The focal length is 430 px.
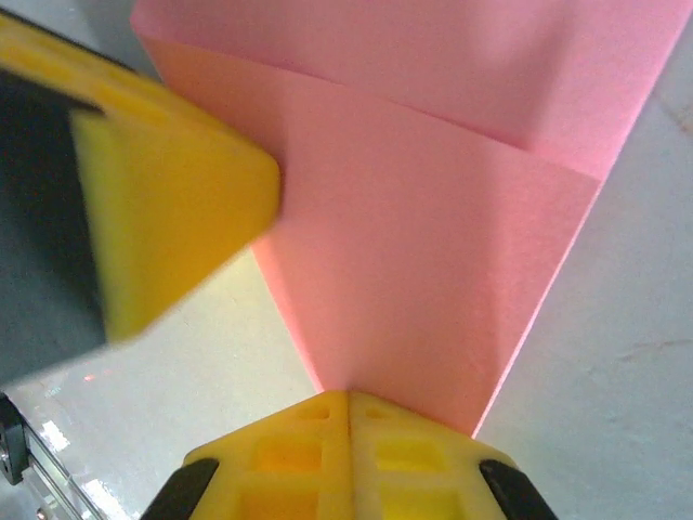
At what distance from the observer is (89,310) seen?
0.06 m

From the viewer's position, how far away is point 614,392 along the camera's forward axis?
0.204 ft

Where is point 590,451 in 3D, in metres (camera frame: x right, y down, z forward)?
(0.039, 0.030, 0.067)

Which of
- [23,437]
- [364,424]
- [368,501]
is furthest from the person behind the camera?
[23,437]

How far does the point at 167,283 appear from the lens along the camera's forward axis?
0.07m

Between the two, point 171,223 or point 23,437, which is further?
point 23,437

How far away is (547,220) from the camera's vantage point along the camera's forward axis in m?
0.06

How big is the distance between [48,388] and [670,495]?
25.4cm

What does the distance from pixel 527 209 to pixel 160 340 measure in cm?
11.6

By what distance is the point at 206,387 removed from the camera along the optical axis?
0.416 feet

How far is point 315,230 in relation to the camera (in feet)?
0.27

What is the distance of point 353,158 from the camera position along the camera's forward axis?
0.243 ft

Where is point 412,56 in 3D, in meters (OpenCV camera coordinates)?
(0.010, -0.031, 0.064)

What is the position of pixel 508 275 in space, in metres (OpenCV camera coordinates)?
(0.025, 0.002, 0.065)

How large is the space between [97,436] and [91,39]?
0.556ft

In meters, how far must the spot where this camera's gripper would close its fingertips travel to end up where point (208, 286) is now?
0.05

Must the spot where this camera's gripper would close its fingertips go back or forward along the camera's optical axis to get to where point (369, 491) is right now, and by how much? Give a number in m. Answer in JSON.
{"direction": "back", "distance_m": 0.038}

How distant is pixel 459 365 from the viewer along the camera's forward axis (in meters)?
0.07

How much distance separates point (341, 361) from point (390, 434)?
0.02m

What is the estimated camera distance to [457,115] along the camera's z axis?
6.3 centimetres

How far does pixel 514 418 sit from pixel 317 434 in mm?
34

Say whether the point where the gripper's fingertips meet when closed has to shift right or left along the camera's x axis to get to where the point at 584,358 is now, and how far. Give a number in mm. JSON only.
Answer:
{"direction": "right", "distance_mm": 35}

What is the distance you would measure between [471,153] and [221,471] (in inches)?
2.32

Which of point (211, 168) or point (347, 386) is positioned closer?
point (211, 168)

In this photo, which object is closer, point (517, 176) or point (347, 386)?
point (517, 176)

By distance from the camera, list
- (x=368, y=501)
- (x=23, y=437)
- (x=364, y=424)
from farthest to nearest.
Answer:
(x=23, y=437), (x=364, y=424), (x=368, y=501)

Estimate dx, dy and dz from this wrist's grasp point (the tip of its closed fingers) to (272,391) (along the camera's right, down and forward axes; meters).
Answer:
(-0.020, 0.000, 0.015)
